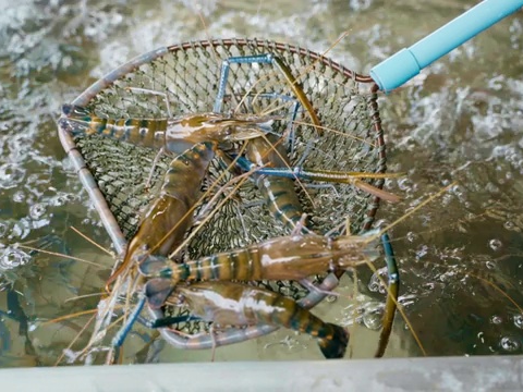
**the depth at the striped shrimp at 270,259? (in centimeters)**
approx. 72 cm

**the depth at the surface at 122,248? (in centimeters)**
approx. 73 cm

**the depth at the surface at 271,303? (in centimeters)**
approx. 70 cm

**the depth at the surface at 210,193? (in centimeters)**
approx. 83 cm

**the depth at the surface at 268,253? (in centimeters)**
approx. 72 cm

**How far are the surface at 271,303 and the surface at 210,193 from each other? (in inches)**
approx. 7 in

